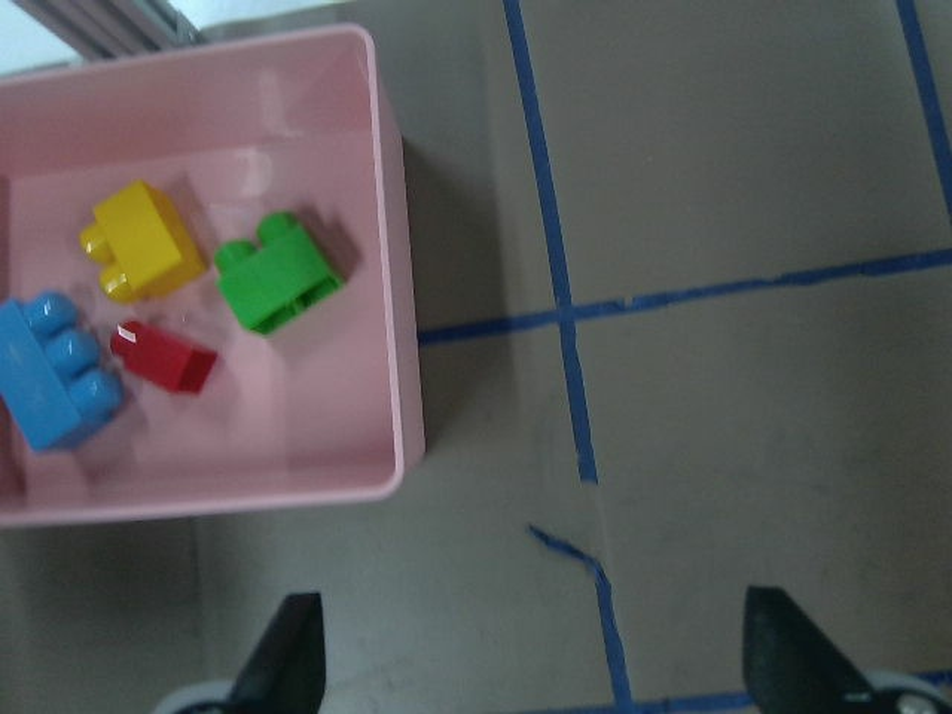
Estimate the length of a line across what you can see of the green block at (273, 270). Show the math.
Actual span ~ 6.3 cm
Opposite edges: (227, 301), (314, 244)
Apparent span = sqrt((314 - 227)**2 + (301 - 244)**2) = 104 px
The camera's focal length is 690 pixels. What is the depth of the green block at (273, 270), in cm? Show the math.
Depth = focal length * actual span / apparent span = 690 * 6.3 / 104 = 41.8 cm
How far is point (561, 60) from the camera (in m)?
0.44
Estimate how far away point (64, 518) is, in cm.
35.2
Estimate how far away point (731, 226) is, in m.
0.42
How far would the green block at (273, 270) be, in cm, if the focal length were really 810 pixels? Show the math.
Depth = focal length * actual span / apparent span = 810 * 6.3 / 104 = 49.1 cm
